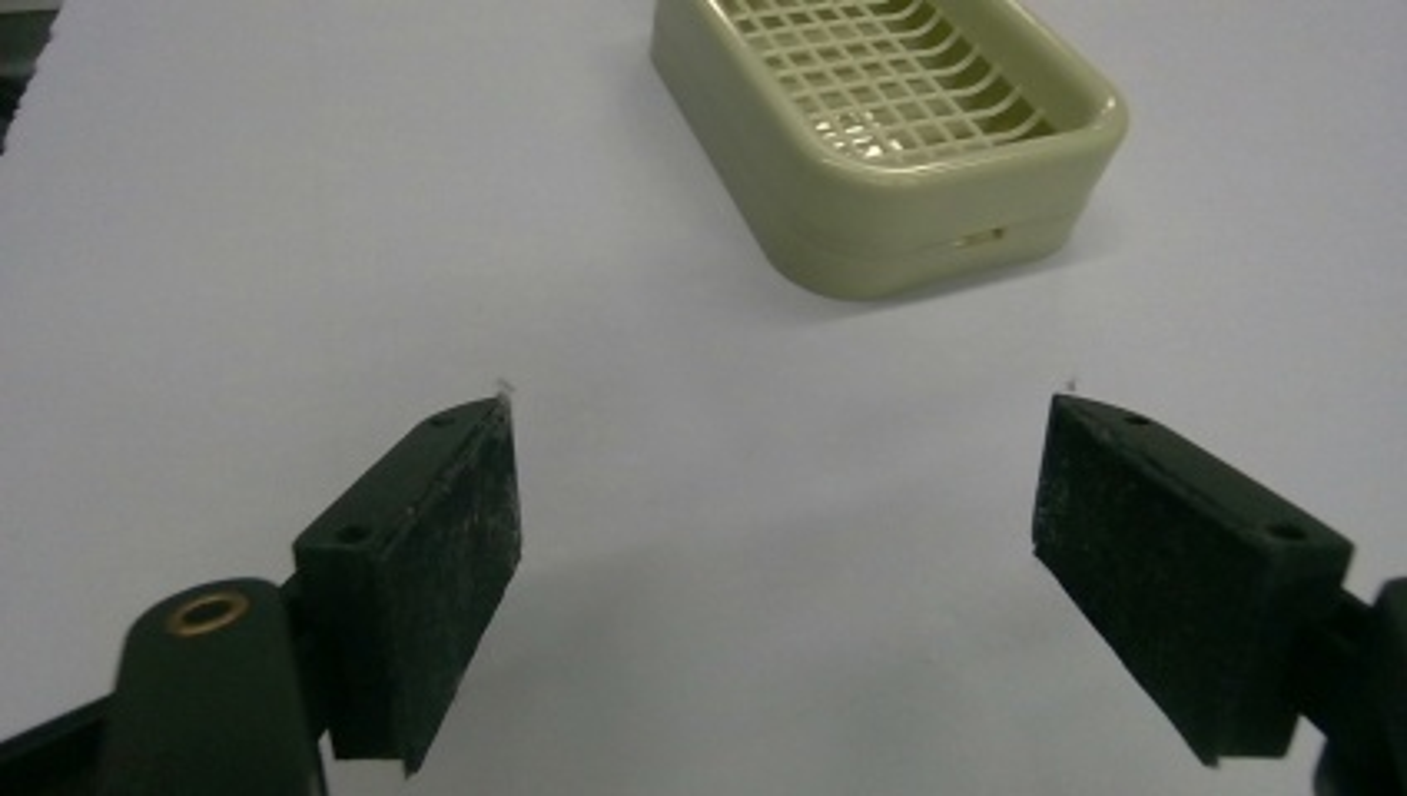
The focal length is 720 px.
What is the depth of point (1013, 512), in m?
0.136
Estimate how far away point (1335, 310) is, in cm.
17.5
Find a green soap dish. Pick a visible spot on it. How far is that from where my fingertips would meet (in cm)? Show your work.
Where the fingertips would meet: at (769, 439), depth ≈ 11.2 cm
Green soap dish: at (907, 124), depth ≈ 17.7 cm
Forward = object depth - fingertip depth = 17.7 - 11.2 = 6.5 cm
Right of the fingertips ≈ 4.1 cm
Down from the fingertips ≈ -7.4 cm
Straight-line distance = √(forward² + right² + down²) = √(6.5² + 4.1² + (-7.4)²) = 10.7 cm
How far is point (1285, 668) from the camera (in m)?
0.065
